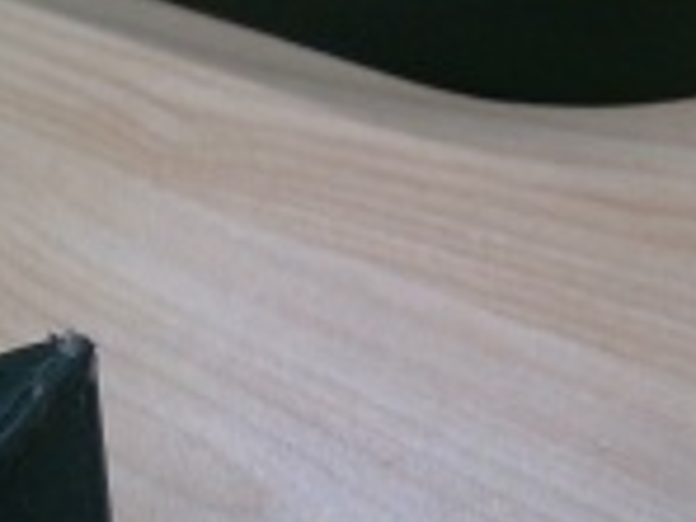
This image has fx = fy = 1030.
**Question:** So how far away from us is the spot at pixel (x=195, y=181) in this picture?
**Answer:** Estimated at 189 mm.

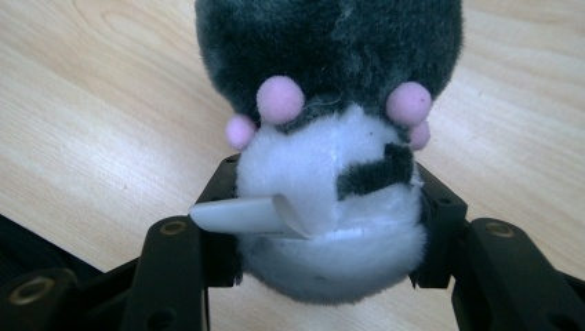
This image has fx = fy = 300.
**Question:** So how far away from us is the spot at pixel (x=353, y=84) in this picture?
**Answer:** Estimated at 58 mm.

